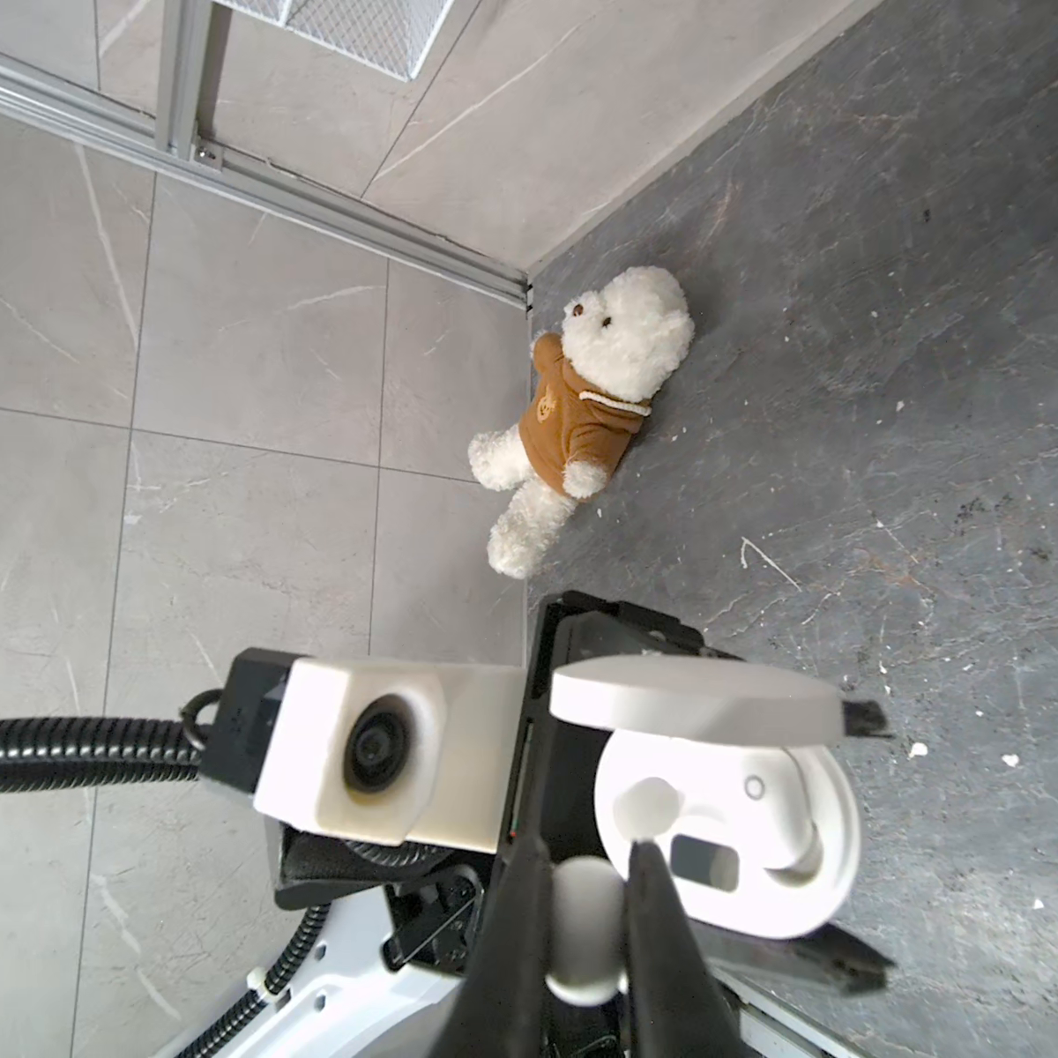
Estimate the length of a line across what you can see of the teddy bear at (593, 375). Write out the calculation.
Actual size ≈ 30.0 cm
Edge pixels: (488, 543), (661, 269)
Apparent size = √((661 − 488)² + (543 − 269)²) = 324 px
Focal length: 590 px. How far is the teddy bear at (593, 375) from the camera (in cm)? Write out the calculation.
Depth = focal length × actual size ÷ apparent size = 590 × 30.0 ÷ 324 = 54.6 cm
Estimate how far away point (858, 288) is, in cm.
44.3
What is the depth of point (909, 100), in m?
0.424
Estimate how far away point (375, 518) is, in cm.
74.4
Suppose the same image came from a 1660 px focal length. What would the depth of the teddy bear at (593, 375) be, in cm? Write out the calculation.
Depth = focal length × actual size ÷ apparent size = 1660 × 30.0 ÷ 324 = 153.7 cm
